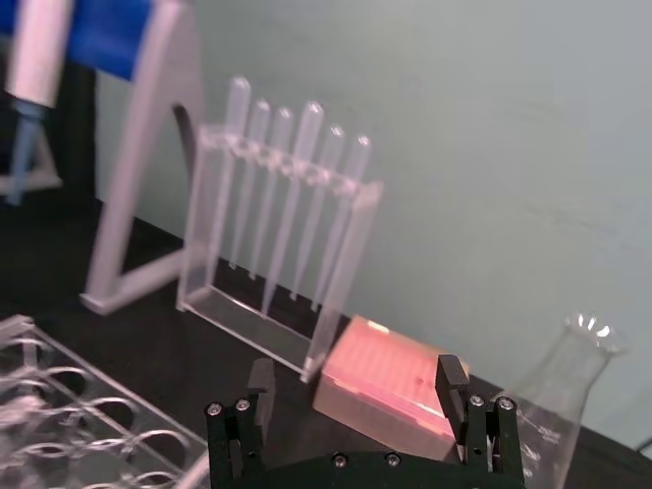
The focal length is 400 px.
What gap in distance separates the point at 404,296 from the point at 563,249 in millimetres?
280

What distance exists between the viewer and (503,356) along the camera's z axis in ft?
2.406

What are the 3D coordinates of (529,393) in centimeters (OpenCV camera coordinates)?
(15.3, 11.2, 29.9)

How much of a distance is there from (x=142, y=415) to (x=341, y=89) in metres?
0.604

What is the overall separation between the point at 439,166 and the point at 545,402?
45.1cm

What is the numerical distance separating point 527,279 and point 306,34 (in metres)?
0.560

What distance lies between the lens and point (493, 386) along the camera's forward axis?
438mm

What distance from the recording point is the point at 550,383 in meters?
0.290

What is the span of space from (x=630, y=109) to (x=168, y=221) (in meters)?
0.889

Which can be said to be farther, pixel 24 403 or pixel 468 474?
pixel 24 403

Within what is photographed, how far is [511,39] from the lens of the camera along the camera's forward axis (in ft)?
1.880

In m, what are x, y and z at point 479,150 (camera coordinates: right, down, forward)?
(0.245, -0.151, 0.636)

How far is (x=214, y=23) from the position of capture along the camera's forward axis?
2.413ft

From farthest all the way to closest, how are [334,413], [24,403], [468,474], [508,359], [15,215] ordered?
[508,359] → [15,215] → [334,413] → [24,403] → [468,474]

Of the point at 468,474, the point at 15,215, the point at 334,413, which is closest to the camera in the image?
the point at 468,474

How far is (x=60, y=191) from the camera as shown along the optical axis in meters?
0.569

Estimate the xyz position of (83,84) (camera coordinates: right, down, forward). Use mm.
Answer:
(-491, -327, 805)

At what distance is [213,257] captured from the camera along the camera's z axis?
1.320 feet

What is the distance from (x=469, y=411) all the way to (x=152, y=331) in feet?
1.035

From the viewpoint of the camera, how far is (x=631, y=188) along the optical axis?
57.7cm

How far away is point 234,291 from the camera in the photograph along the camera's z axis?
18.07 inches

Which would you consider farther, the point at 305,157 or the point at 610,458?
the point at 610,458
